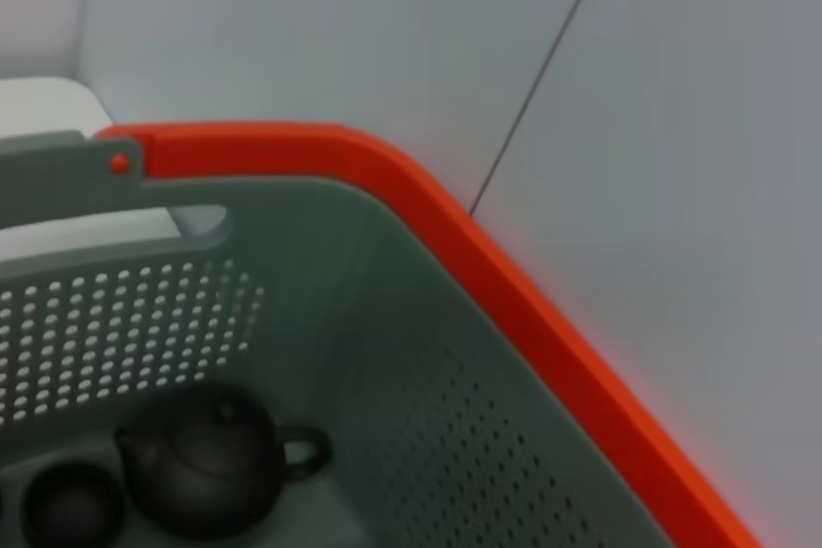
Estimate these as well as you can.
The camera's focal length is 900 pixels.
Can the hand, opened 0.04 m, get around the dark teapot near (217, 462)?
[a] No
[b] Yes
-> a
